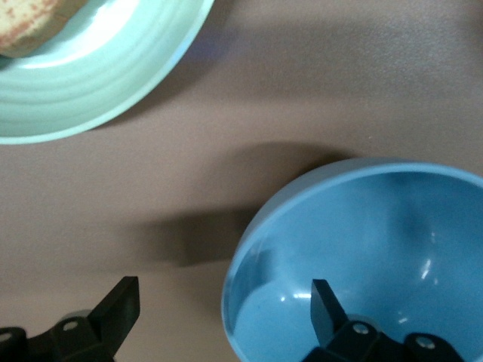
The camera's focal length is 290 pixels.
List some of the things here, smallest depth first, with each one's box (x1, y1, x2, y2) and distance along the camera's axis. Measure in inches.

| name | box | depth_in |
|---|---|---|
| mint green plate | [0, 0, 214, 144] | 5.1 |
| blue bowl | [222, 158, 483, 362] | 6.5 |

